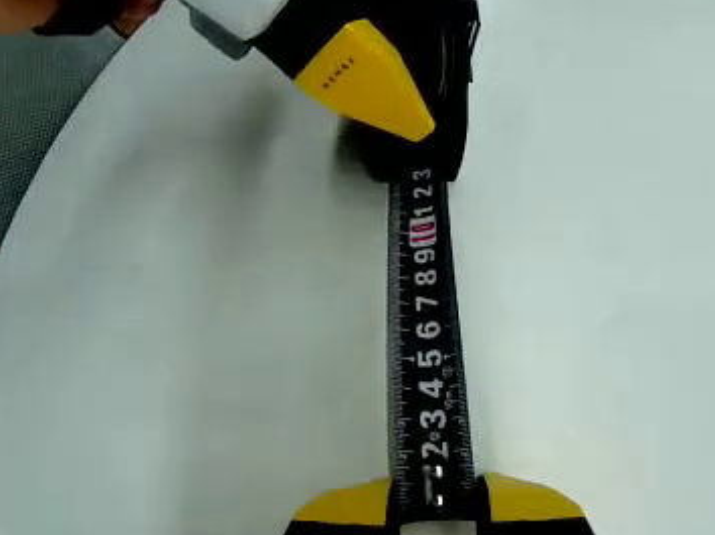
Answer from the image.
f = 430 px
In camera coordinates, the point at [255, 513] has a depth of 13 centimeters.
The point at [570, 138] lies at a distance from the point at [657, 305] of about 10 centimeters.
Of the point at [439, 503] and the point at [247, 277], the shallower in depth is the point at [439, 503].
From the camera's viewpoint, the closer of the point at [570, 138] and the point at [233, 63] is the point at [570, 138].
